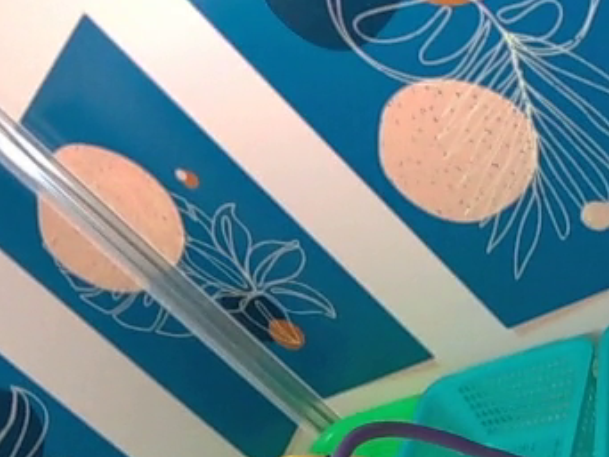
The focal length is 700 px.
Question: Please give distance of the surface at (171,294) from the surface at (228,182). Measure in inches. No need to be exact. Just the number.
Answer: 10

Question: which is nearer, the surface at (203,287) or the surface at (228,182)
Answer: surface at (228,182)

Question: From the camera's viewpoint, is the surface at (171,294) closer in than the surface at (608,374)? Answer yes or no.
Answer: no

